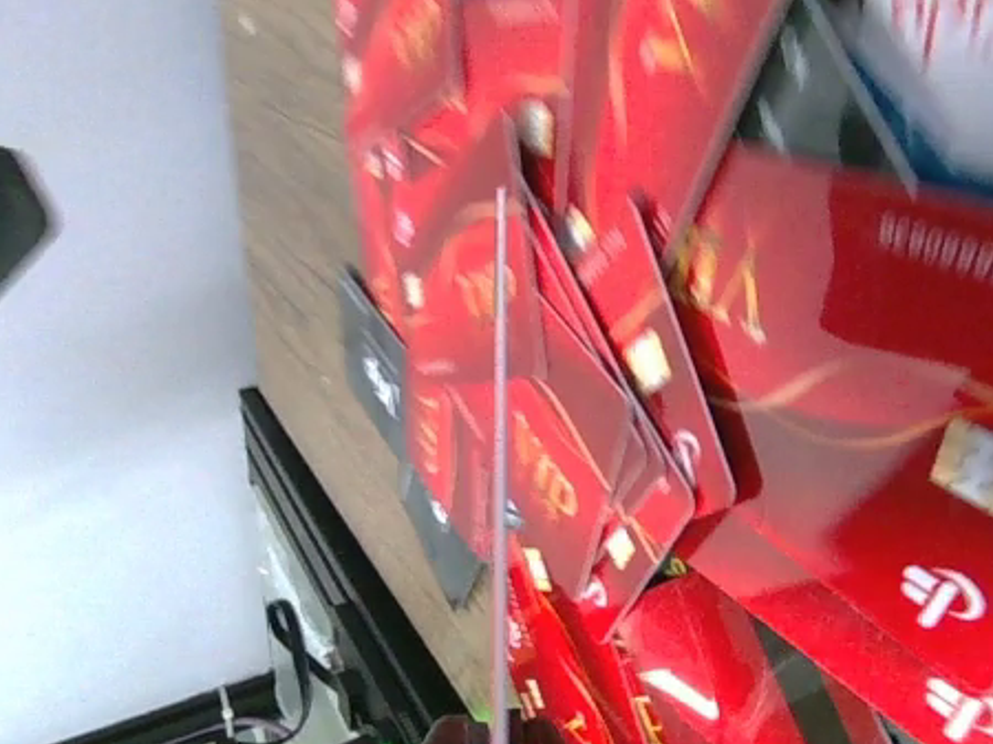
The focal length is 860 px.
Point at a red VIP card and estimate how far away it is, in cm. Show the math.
Position in the image: (923, 466)
Endpoints: (803, 563), (972, 201)
Size in the image = √((972 - 803)² + (563 - 201)²) = 400 px
Actual size ≈ 5.5 cm
Distance = focal length · actual size / size in the image = 860 · 5.5 / 400 = 11.8 cm
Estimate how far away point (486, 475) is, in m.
0.232
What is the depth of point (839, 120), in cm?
11.4
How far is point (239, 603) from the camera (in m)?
0.694
